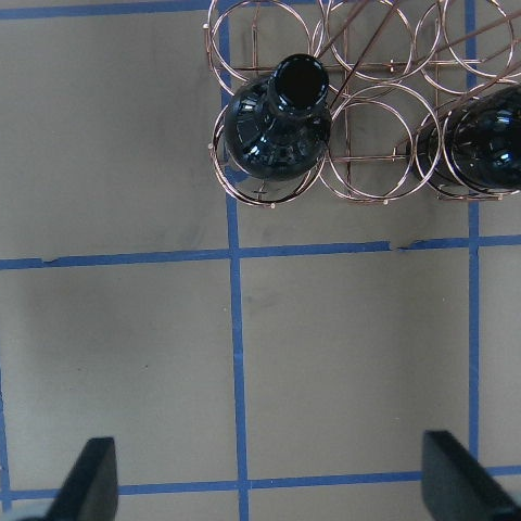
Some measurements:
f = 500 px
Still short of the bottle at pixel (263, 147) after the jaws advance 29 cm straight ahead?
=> No.
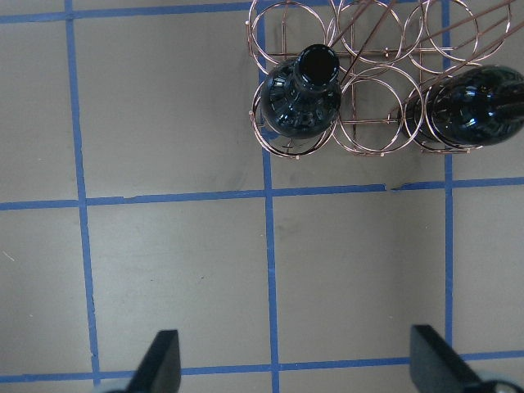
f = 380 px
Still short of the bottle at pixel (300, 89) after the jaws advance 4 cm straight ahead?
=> Yes.
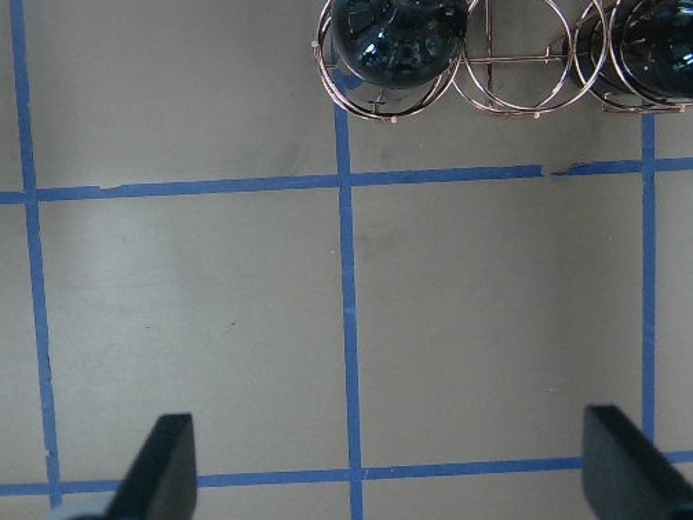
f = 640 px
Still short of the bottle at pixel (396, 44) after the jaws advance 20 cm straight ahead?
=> No.
